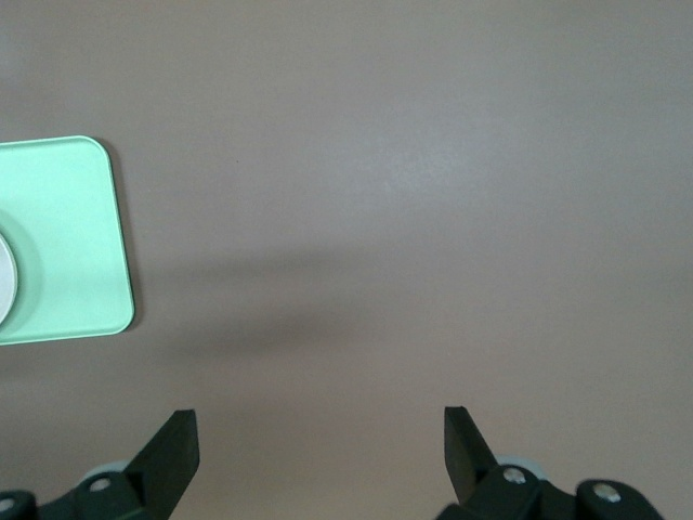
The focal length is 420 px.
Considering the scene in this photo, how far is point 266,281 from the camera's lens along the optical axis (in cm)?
56.9

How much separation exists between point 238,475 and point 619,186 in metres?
0.663

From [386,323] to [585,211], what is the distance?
0.305 metres

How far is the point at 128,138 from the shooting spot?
0.545 m

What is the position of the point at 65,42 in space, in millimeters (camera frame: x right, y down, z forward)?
(-362, -280, 530)

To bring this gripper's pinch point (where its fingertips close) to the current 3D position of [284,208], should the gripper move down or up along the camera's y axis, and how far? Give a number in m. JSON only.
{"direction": "up", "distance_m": 0.130}

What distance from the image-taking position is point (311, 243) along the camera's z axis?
1.844 ft

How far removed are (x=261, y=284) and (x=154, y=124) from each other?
9.90 inches

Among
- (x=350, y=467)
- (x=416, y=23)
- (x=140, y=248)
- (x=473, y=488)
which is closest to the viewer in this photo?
(x=473, y=488)

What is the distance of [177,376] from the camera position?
58.6cm

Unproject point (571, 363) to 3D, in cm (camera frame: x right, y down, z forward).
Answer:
(31.0, 14.2, 58.2)

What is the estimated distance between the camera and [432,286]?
0.569 metres

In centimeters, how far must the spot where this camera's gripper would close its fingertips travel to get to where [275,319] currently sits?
42.1

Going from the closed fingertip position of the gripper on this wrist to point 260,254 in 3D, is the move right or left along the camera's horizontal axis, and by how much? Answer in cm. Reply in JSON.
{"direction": "left", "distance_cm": 10.8}

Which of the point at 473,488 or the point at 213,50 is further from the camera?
the point at 213,50

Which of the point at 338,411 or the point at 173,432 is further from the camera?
the point at 338,411

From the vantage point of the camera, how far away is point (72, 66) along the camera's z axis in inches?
21.03

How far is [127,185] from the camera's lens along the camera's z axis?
0.553m

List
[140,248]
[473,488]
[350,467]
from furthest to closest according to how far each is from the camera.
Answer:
[350,467] → [140,248] → [473,488]

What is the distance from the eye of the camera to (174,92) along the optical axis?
0.538 metres

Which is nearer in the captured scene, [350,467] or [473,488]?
[473,488]

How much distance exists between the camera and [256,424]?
59.4 cm

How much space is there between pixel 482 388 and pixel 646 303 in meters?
0.253

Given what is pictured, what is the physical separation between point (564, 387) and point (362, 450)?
0.300 m

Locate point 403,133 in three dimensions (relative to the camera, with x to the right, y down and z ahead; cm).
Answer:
(7.0, -16.6, 54.4)

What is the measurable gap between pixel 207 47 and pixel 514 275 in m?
0.501

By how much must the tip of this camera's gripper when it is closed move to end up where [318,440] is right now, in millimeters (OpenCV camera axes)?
(-32, 196, 433)
